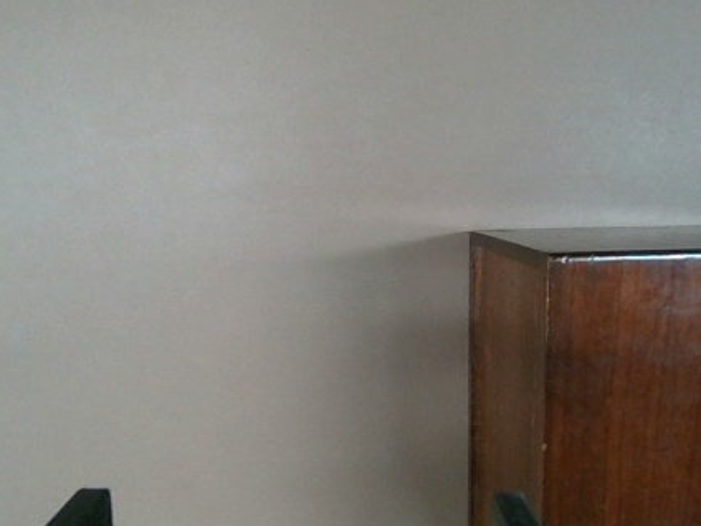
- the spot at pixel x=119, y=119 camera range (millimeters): 559
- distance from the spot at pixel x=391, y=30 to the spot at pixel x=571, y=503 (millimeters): 398
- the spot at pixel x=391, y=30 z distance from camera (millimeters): 556
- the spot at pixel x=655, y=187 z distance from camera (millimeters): 576
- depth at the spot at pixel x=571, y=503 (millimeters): 378
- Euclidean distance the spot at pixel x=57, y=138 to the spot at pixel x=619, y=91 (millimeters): 494
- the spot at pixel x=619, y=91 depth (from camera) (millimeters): 566
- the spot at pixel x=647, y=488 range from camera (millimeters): 378
